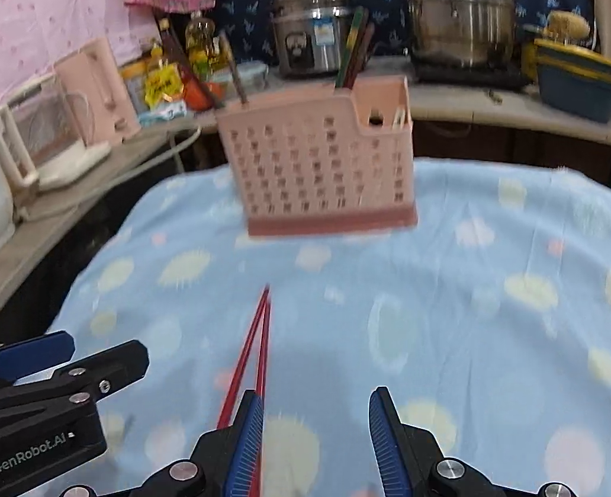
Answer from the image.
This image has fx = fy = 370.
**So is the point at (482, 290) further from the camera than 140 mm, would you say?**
yes

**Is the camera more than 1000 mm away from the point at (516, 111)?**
no

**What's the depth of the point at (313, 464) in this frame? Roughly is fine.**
~196 mm

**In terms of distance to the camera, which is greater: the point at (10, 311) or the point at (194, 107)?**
the point at (194, 107)

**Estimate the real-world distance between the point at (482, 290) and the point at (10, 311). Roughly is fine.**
~798 mm

